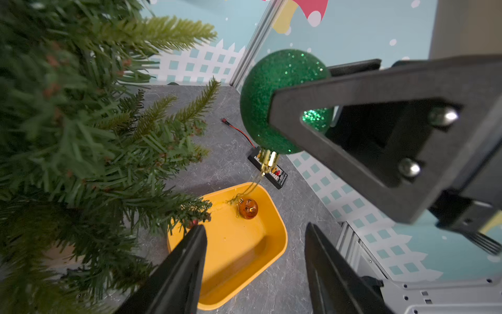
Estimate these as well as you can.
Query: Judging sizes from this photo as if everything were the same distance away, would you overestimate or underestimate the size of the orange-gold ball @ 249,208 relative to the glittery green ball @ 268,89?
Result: underestimate
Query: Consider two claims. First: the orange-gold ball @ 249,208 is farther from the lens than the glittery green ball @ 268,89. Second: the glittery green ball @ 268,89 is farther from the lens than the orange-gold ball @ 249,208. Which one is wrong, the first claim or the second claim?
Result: the second claim
